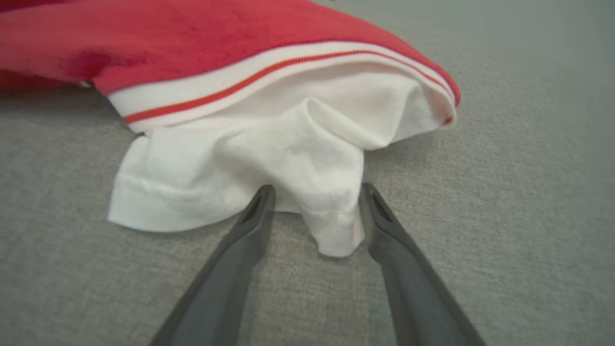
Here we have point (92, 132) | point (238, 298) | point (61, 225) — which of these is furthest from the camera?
point (92, 132)

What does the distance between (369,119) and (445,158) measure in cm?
6.7

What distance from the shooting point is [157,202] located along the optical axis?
0.084 meters

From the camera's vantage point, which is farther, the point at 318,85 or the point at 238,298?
the point at 318,85

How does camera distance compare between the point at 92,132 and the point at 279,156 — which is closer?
the point at 279,156

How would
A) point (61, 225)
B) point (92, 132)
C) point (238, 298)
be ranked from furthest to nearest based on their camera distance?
point (92, 132)
point (61, 225)
point (238, 298)

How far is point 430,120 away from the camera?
10.1cm

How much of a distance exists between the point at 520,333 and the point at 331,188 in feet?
0.308

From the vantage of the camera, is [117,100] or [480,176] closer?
[117,100]

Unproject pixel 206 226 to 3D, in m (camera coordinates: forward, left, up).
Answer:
(0.097, 0.041, -0.022)

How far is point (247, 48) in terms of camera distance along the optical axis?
101 millimetres

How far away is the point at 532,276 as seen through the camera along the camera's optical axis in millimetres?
101

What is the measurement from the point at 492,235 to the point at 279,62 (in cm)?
12.5

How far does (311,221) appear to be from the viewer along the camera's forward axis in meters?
0.093

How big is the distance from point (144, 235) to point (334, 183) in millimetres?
77

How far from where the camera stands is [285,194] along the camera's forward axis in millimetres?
98

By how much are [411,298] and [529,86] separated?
247mm

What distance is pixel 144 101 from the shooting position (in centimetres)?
10.1

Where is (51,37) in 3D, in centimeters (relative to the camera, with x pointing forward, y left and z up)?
(9.3, 10.9, 5.8)

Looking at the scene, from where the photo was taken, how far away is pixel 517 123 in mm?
163

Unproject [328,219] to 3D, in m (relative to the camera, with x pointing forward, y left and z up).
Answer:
(0.091, -0.008, -0.018)

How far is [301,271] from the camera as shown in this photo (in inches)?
3.61

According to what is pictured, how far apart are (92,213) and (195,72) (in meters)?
0.072
